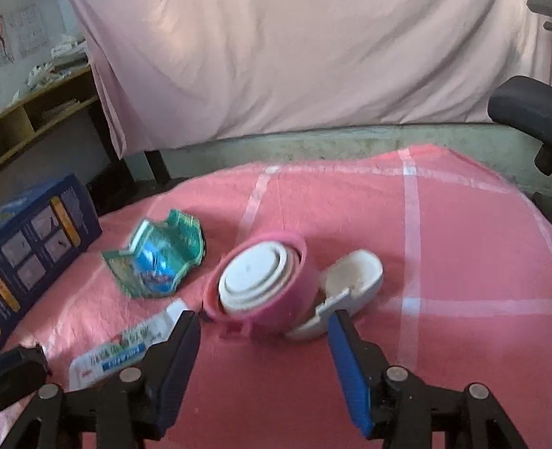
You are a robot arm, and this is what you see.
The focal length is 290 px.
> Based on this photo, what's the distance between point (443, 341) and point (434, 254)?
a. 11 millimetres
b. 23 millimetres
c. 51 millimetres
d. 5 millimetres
c
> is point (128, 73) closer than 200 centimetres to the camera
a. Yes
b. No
a
